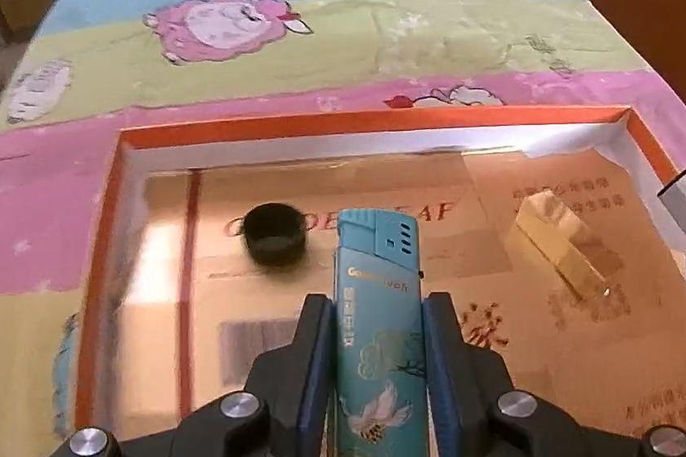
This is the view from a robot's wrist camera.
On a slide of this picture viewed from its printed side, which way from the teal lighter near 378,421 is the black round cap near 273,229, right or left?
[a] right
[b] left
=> b
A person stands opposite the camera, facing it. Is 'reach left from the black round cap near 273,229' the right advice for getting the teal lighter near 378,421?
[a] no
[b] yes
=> b
